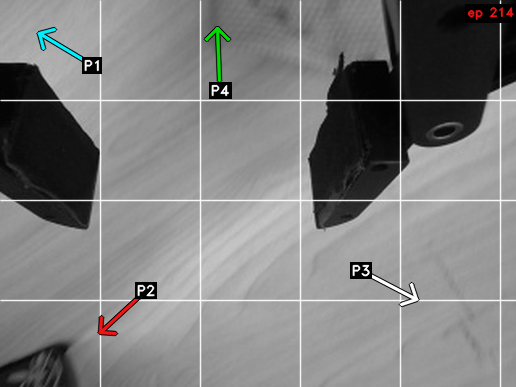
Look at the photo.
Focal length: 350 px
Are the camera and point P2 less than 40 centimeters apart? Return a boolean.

True

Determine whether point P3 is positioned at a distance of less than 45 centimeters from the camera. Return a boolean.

True

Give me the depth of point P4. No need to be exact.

16 centimeters.

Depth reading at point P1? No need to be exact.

16 centimeters.

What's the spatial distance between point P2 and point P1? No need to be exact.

19 centimeters.

